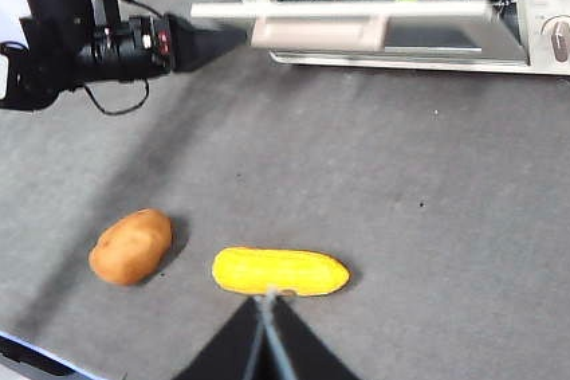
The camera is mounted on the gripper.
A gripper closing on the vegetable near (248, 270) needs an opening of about 3.6 cm.
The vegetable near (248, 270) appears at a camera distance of 55.6 cm.
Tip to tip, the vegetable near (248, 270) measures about 13.1 cm.
